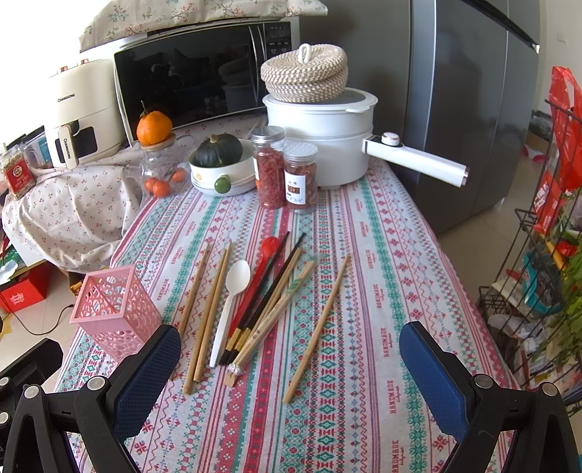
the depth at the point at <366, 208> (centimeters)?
~49.5 centimeters.

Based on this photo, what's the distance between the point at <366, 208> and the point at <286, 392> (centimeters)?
~36.6 centimeters.

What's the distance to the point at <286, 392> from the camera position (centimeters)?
~24.5 centimeters.

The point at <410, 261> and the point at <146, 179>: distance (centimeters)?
~58.2 centimeters.

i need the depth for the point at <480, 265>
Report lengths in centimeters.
~80.6 centimeters.

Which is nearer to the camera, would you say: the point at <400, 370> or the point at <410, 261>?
The point at <400, 370>.

